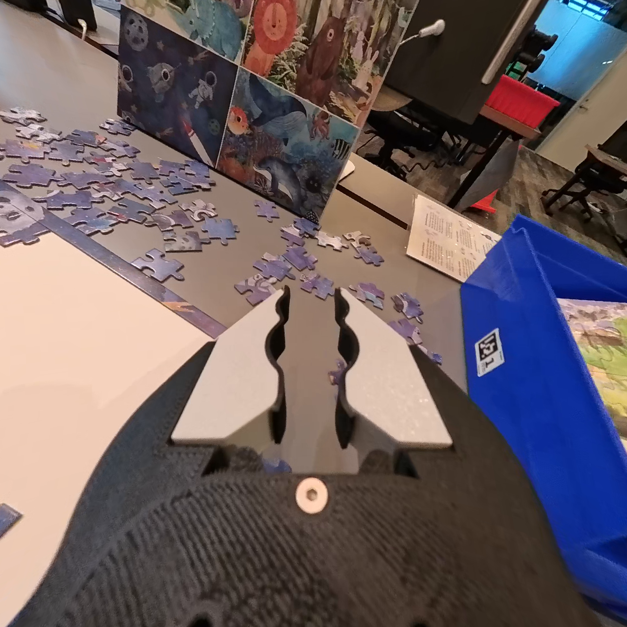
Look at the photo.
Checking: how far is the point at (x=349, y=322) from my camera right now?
10.5 centimetres.
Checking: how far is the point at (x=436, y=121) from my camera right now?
155.6 centimetres.
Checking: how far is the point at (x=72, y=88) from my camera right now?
35.9 centimetres.
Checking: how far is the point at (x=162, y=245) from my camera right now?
24.4 centimetres.
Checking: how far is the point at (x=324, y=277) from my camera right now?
28.5 centimetres.
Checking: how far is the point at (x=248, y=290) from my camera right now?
24.2 centimetres.
